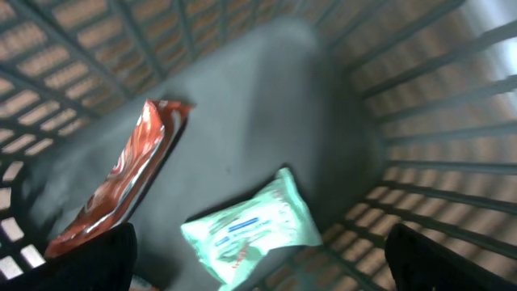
With columns numbered from the left edge, is the column shift that would bring the orange-red wrapper to the centre positive or negative?

positive

To push the pale teal pouch away from the orange-red wrapper, which side of the pale teal pouch does my hand go on, right or left, from the camera's view?

left

